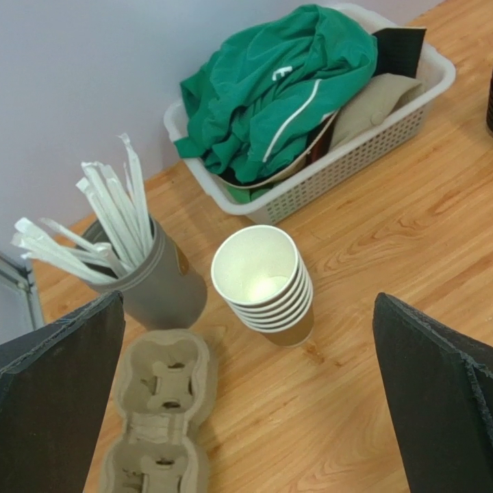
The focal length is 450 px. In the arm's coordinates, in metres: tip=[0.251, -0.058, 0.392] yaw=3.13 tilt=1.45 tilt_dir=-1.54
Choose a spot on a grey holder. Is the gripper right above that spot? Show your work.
Grey holder: at (163, 289)
Spot straight below the gripper: (361, 463)
Error right in the image ≈ -0.196 m
Error up in the image ≈ 0.179 m
Image right, in the arm's axes = (cos(yaw), sin(yaw)) = (cos(3.13), sin(3.13)) = (-1.000, 0.012)
Image up, in the arm's axes = (-sin(yaw), cos(yaw)) = (-0.012, -1.000)
Move = error right × image right + error up × image up = -0.196 × (-1.000, 0.012) + 0.179 × (-0.012, -1.000) = (0.194, -0.181) m
Target = tip + move = (0.251, -0.058) + (0.194, -0.181) = (0.445, -0.239) m
Distance to move = √(0.194² + (-0.181)²) = 0.265 m
Lined up (within 0.02 m)? 0.265 ≥ 0.02, so no
